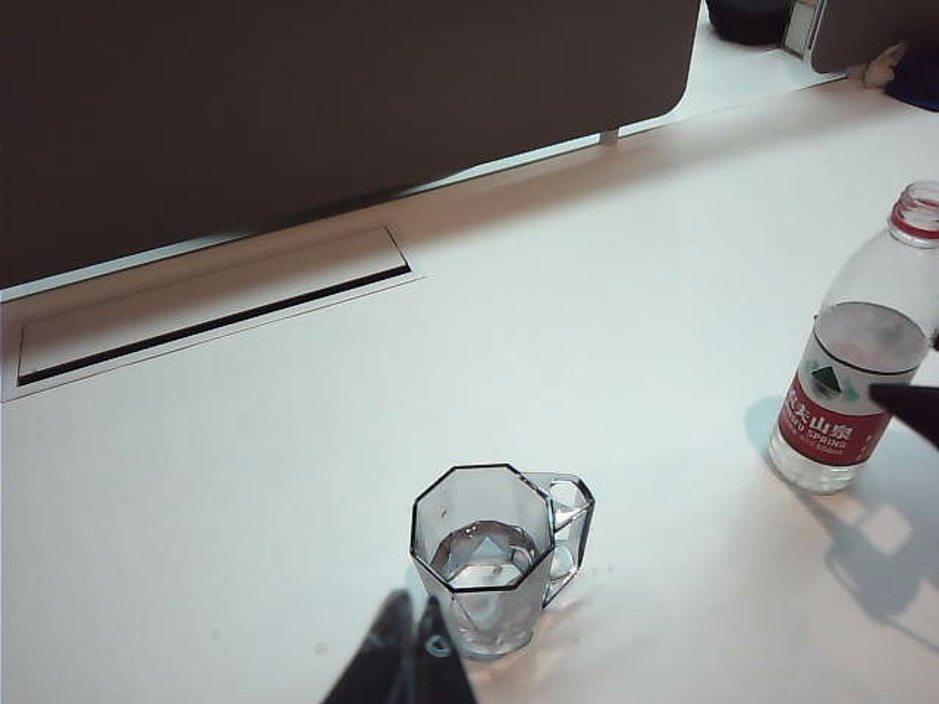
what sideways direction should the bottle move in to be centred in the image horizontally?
Left.

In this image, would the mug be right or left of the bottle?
Left.

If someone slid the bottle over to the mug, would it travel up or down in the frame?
Down.

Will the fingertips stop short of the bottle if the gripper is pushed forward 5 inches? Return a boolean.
True

